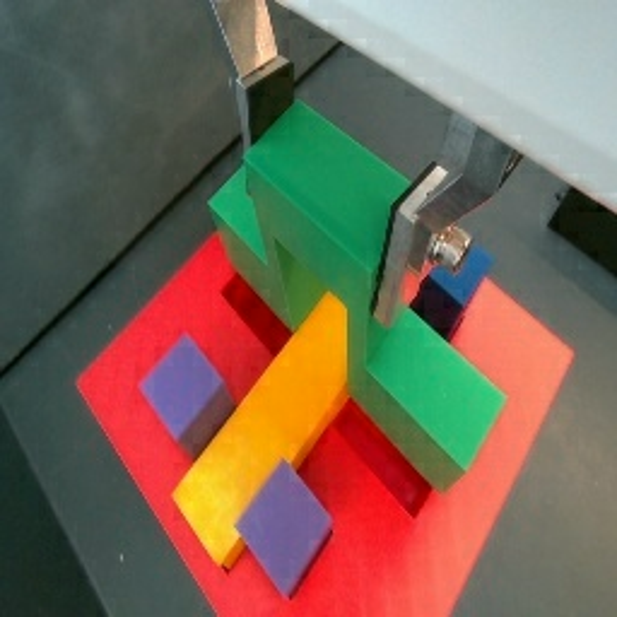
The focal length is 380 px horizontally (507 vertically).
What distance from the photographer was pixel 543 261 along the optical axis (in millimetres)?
329

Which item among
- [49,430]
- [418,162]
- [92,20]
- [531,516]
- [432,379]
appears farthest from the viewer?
[418,162]

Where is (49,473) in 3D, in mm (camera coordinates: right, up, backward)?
(-188, -91, -278)

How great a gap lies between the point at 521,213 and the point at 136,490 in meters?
0.373

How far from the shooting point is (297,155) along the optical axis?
0.482ft

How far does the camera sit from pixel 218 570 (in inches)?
7.97

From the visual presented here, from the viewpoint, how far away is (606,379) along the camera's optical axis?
28.8cm

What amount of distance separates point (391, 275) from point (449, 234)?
0.022 m

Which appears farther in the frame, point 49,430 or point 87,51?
point 87,51

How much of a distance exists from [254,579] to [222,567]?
0.018 meters

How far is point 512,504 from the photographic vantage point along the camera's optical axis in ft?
0.849

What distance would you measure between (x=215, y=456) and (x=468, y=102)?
173mm

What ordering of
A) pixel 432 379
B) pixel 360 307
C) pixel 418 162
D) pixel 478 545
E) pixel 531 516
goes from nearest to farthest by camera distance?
pixel 360 307 < pixel 432 379 < pixel 478 545 < pixel 531 516 < pixel 418 162

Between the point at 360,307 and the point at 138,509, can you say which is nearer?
the point at 360,307

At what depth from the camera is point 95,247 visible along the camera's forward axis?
1.083ft

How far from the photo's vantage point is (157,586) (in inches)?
9.77

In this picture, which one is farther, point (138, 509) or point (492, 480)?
point (138, 509)

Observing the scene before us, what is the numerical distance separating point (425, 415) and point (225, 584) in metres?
0.126

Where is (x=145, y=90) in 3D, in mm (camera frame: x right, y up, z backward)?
(-140, 149, -337)

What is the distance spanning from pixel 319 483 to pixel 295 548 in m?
0.063

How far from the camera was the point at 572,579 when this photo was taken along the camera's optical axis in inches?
9.51

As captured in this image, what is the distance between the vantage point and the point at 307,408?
20.5 centimetres

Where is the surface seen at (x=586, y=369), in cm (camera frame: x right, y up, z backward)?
(22.3, -3.4, -29.2)
